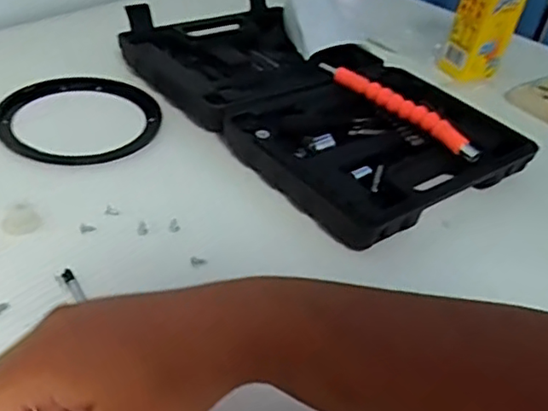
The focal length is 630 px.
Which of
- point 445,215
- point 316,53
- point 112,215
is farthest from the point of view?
point 445,215

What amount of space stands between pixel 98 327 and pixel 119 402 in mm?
30

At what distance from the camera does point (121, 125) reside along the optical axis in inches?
20.97

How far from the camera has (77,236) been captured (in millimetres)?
412

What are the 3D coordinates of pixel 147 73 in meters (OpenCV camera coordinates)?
(-0.114, -0.119, 0.564)

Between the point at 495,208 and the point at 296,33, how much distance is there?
12.99 inches

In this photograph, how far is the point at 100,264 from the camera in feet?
1.28

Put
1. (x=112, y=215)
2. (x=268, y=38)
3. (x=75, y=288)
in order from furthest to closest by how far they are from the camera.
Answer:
(x=268, y=38), (x=112, y=215), (x=75, y=288)

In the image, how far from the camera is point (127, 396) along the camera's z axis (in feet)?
0.76

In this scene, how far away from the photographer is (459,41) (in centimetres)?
67.2

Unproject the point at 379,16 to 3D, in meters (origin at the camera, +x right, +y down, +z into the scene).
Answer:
(0.163, -0.291, 0.971)

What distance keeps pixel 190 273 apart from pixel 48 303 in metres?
0.09

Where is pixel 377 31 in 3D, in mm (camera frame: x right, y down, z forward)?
(124, -206, 750)

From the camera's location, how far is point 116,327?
0.24m

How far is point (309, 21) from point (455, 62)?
0.17m

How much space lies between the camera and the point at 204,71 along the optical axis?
59.9cm

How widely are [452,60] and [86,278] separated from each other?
0.48 meters

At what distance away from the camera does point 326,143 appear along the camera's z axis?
1.671 ft

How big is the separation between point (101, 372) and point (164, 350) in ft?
0.08

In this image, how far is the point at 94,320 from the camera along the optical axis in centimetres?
25.0

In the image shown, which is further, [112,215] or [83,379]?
[112,215]

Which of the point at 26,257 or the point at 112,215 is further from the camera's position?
the point at 112,215
